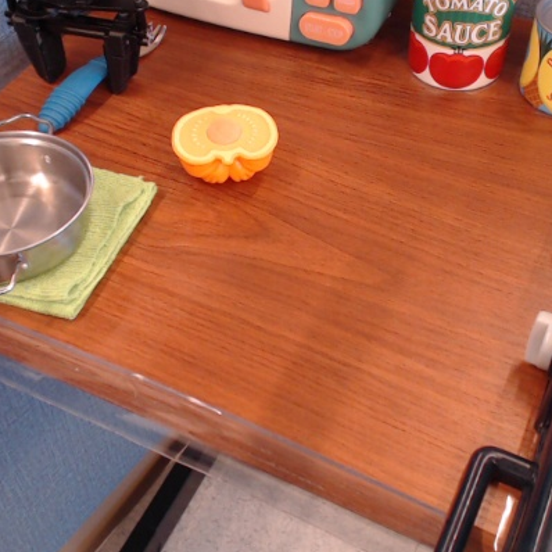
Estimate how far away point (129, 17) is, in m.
0.54
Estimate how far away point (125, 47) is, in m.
0.54
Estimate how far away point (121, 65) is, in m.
0.55
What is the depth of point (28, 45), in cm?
56.3
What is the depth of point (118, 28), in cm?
54.0
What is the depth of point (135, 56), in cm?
57.5
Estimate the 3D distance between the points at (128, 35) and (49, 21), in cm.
5.8
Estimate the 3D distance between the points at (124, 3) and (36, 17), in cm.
6.5
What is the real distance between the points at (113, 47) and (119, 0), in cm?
3.0
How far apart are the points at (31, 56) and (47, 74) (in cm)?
1.8
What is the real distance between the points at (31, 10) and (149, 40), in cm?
8.1
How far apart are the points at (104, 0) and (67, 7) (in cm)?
2.4
